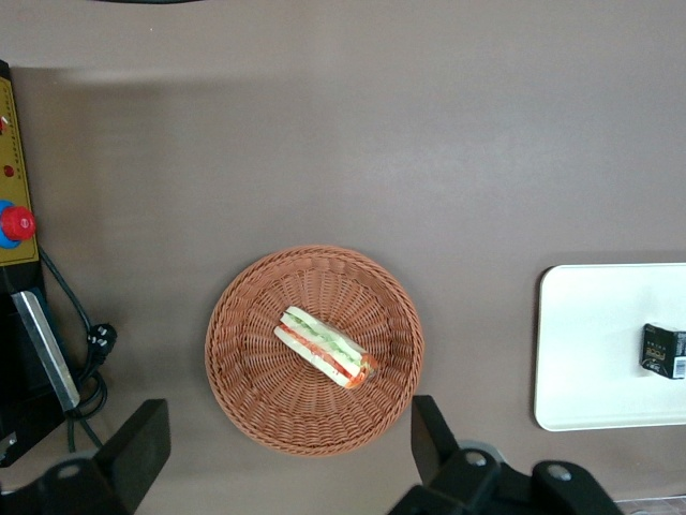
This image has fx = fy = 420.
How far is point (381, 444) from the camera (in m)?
0.64
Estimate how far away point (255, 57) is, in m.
0.56
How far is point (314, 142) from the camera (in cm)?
58.3
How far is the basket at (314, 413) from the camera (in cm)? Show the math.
Physical span ≈ 29.1 cm
Edge pixels: (207, 339), (422, 361)
Span in pixels = √((422 - 207)² + (361 - 339)²) = 216 px
Depth = focal length × physical span / span in pixels = 420 × 29.1 / 216 = 56.6 cm
